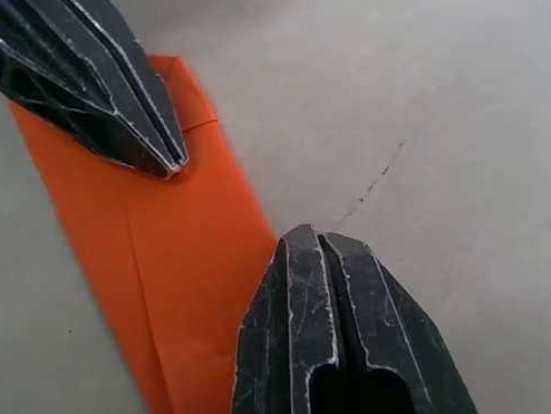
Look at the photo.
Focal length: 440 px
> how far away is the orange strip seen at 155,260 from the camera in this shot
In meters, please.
about 0.101 meters
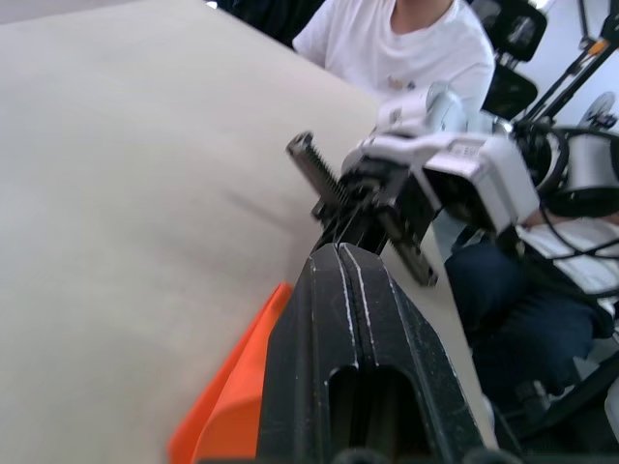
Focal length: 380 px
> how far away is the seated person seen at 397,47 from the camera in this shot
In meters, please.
about 0.879 meters
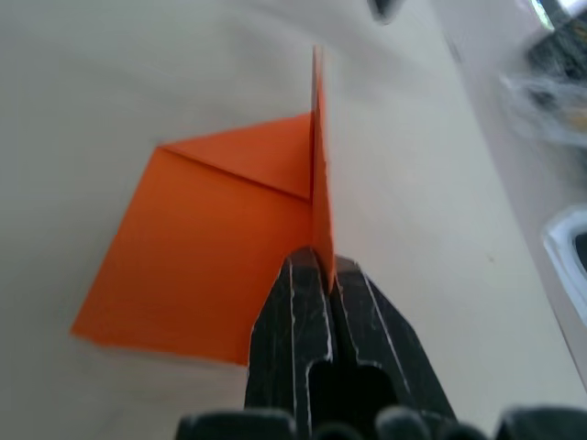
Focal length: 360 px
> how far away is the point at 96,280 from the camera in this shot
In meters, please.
about 0.103 meters
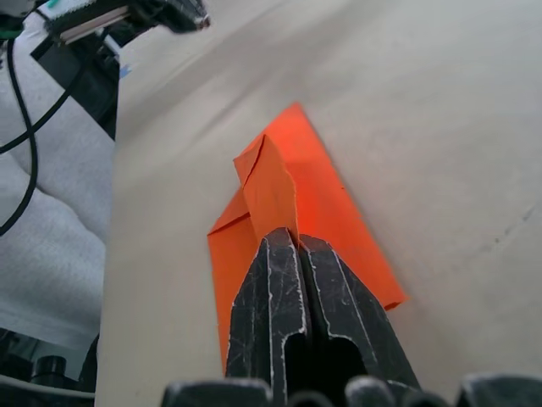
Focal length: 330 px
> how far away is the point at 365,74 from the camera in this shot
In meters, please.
about 0.168 meters
